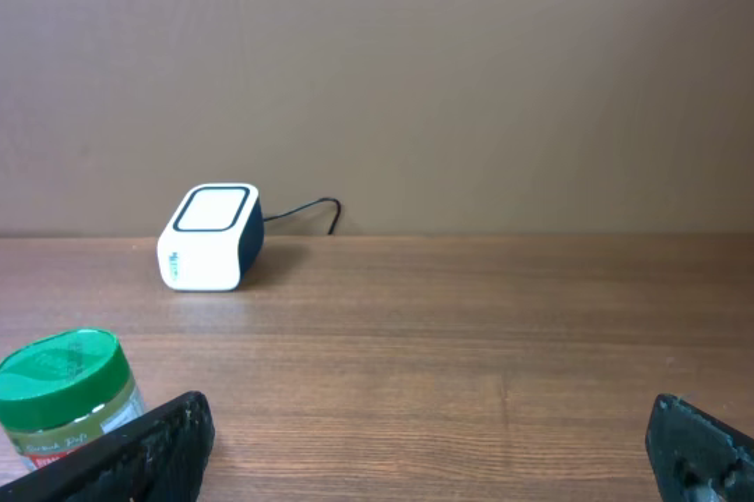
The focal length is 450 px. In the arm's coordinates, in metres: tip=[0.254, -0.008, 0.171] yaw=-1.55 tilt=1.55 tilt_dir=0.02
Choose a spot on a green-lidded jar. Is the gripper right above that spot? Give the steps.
Green-lidded jar: pixel (63, 391)
Where the gripper would land: below the picture
Error right in the picture ≈ -0.206 m
Error up in the picture ≈ 0.118 m
Picture right, in the arm's axes = (cos(yaw), sin(yaw)) = (cos(-1.55), sin(-1.55)) = (0.021, -1.000)
Picture up, in the arm's axes = (-sin(yaw), cos(yaw)) = (1.000, 0.021)
Move = error right · picture right + error up · picture up = -0.206 · (0.021, -1.000) + 0.118 · (1.000, 0.021) = (0.114, 0.208) m
Goal = tip + move = (0.254, -0.008) + (0.114, 0.208) = (0.368, 0.200) m
Length of the move = √(0.114² + 0.208²) = 0.237 m
Lined up (within 0.02 m)? 0.237 ≥ 0.02, so no
